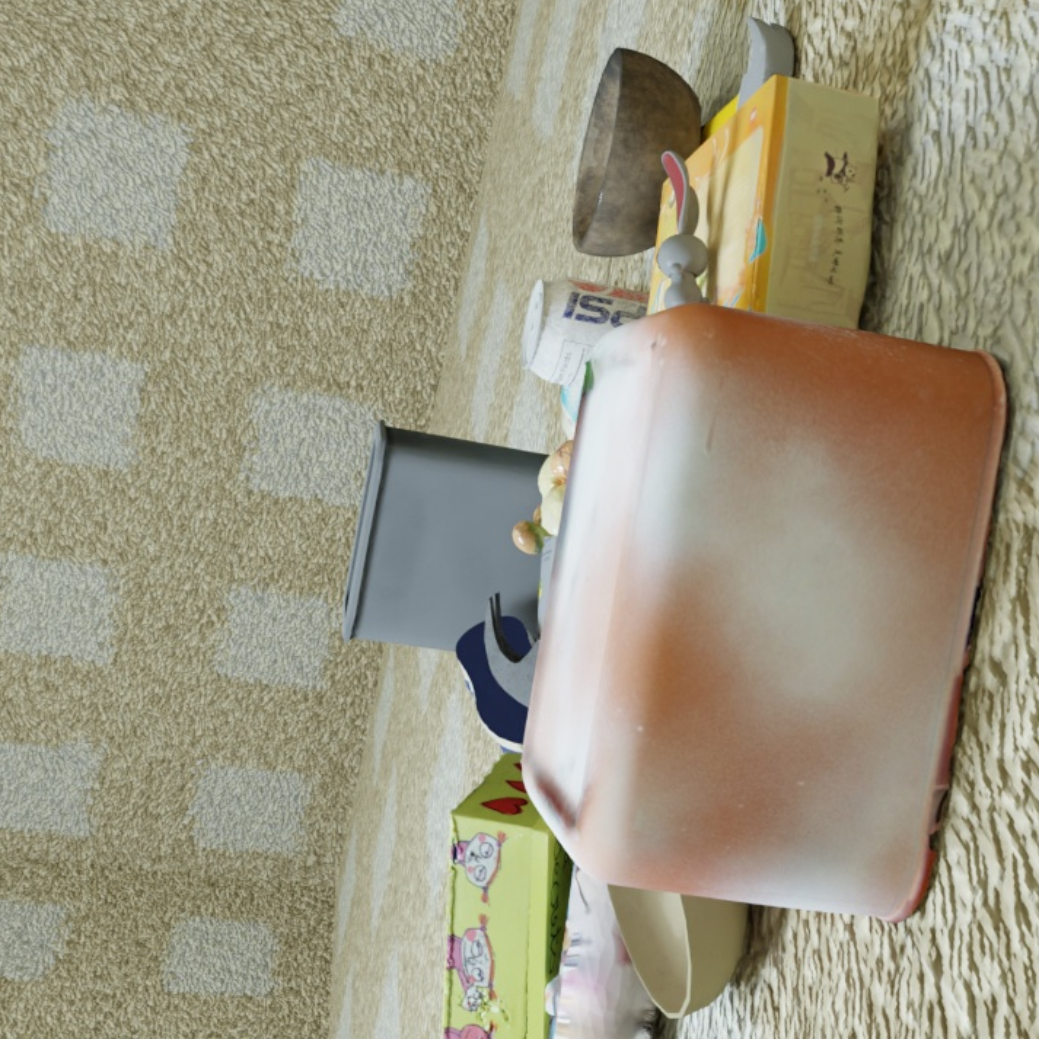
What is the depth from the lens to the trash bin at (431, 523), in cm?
122.2
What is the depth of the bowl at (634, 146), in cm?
107.0
